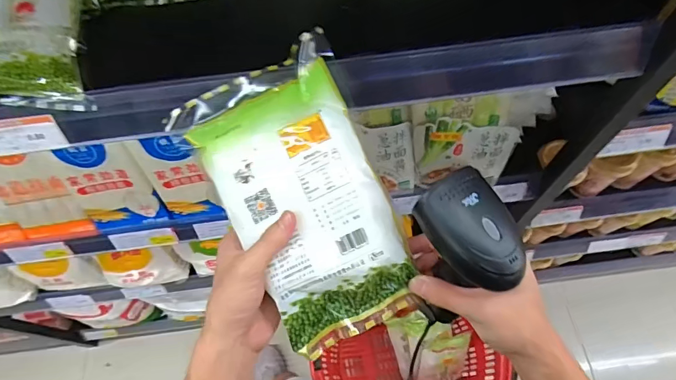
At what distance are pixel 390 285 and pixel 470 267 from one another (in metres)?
0.078

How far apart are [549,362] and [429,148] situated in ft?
1.109

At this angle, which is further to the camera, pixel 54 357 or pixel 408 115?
pixel 54 357

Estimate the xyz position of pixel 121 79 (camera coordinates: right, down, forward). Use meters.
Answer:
(-0.243, -0.124, 0.478)

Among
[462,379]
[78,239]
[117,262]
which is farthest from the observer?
[462,379]

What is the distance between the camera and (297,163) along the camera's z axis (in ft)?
1.151

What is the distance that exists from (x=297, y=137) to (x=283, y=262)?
104 mm

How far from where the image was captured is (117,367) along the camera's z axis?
4.438 feet

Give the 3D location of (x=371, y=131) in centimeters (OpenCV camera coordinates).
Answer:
(4.6, -8.0, 58.1)

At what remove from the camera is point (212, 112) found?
0.395 meters

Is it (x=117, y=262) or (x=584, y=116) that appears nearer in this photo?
(x=584, y=116)

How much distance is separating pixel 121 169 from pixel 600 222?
0.960m

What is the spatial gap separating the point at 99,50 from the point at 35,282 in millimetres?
648

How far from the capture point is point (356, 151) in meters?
0.355

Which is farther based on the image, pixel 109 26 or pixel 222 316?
pixel 109 26

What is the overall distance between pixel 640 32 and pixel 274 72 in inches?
14.29

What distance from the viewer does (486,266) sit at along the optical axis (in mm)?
303

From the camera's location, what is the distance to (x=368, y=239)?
1.111ft

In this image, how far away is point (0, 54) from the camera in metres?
0.383

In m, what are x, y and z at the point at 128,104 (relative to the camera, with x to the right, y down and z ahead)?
(-0.209, -0.085, 0.424)

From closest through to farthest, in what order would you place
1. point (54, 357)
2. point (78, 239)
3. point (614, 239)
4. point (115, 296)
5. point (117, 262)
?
point (78, 239)
point (117, 262)
point (115, 296)
point (614, 239)
point (54, 357)

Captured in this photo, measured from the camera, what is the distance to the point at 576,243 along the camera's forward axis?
1072 millimetres

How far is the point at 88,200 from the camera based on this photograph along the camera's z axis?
61.1 cm
